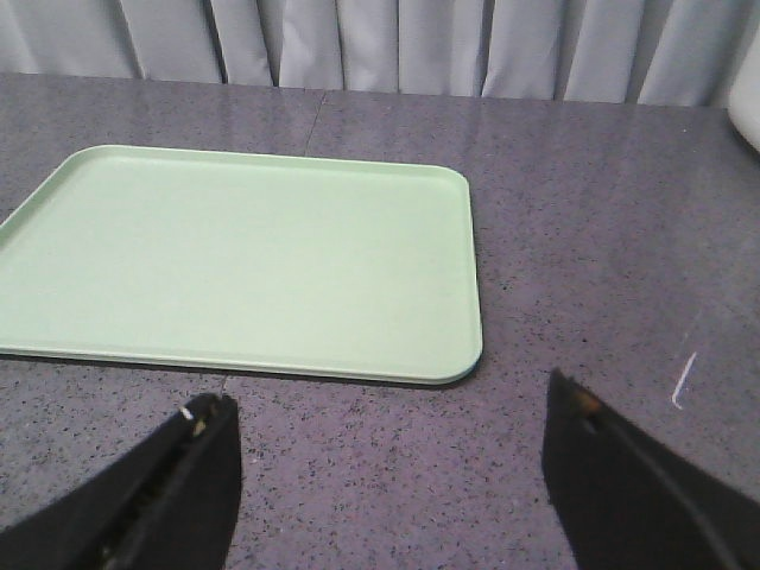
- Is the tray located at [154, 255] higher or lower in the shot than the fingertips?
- In the shot, the tray located at [154, 255] appears higher than the fingertips.
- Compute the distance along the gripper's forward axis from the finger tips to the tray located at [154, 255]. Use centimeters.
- Something like 33.3 cm.
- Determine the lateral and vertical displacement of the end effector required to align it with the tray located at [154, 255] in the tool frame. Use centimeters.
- Go 17.8 cm to the left and 7.8 cm down.
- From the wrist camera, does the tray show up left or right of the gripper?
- The answer is left.
